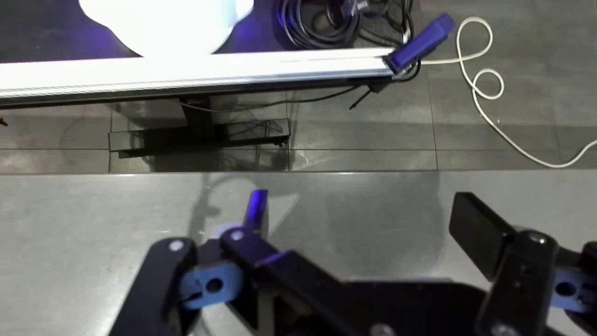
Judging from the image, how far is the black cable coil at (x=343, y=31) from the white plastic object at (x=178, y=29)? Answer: About 7.5 inches
